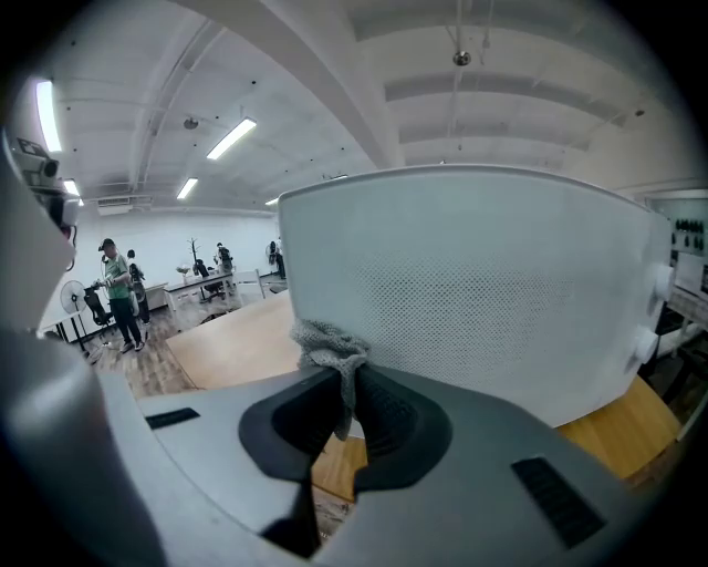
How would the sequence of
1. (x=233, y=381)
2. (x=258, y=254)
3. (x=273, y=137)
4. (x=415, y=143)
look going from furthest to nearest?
(x=258, y=254)
(x=415, y=143)
(x=273, y=137)
(x=233, y=381)

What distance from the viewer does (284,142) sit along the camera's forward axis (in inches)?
125.20

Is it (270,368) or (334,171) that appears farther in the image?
(334,171)

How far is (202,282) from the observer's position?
76.62 inches

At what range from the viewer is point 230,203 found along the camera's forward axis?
14.925ft

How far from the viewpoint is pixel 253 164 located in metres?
3.78

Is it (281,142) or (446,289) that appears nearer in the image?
(446,289)

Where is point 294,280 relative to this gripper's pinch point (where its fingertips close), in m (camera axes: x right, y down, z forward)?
(-0.036, -0.055, 0.013)

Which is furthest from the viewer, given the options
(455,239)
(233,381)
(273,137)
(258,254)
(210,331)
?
(258,254)

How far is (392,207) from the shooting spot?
3.51 inches

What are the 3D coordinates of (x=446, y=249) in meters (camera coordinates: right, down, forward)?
(0.052, -0.019, 0.087)

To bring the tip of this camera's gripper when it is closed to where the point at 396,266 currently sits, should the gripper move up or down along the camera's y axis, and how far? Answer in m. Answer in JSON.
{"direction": "up", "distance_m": 0.063}

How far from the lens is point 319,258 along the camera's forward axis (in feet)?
0.36

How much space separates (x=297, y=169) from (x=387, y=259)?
6.15 metres

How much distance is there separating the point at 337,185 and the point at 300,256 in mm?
53

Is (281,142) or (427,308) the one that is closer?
(427,308)

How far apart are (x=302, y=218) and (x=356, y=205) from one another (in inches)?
1.50

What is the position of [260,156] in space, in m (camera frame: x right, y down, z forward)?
(-2.480, -3.358, 3.502)

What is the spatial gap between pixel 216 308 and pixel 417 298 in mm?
4415

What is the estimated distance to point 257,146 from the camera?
305.9cm

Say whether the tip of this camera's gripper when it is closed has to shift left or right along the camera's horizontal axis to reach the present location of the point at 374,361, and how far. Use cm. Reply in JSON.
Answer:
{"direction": "right", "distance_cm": 2.3}

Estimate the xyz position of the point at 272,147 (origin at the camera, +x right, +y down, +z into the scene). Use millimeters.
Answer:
(-2023, -3372, 3279)

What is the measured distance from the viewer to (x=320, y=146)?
366.1cm

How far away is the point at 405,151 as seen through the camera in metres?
3.84

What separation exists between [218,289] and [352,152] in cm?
544.2

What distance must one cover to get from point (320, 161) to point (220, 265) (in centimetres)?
449.9

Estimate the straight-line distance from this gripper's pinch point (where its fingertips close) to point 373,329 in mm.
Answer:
30
